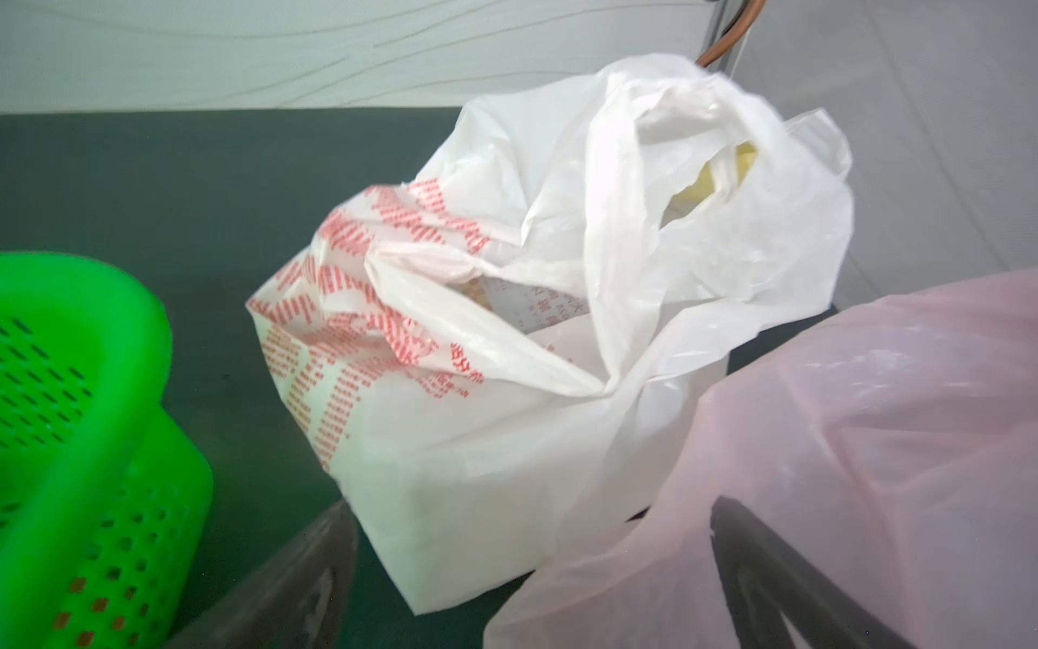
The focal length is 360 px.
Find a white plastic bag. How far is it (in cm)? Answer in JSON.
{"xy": [495, 440], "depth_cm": 14.1}
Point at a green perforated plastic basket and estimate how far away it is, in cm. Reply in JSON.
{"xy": [106, 478], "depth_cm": 9.7}
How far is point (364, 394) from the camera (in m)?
0.149
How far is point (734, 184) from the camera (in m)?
0.168
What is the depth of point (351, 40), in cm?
38.9
